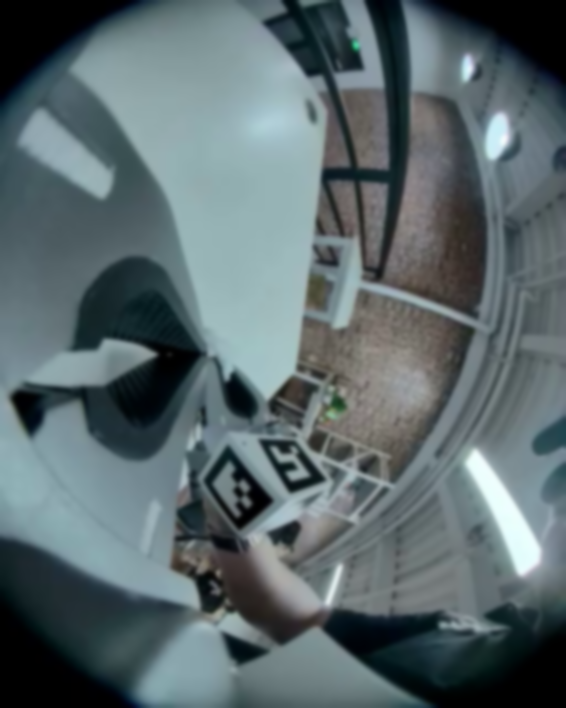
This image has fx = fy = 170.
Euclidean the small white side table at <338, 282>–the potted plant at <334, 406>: 1.26m
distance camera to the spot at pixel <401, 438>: 1.94m
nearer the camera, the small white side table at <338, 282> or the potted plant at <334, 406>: the small white side table
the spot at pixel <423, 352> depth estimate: 1.72m
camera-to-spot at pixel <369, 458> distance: 2.17m
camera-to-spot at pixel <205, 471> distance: 0.12m
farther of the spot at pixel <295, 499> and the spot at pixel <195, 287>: the spot at pixel <195, 287>
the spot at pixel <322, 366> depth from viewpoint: 2.35m
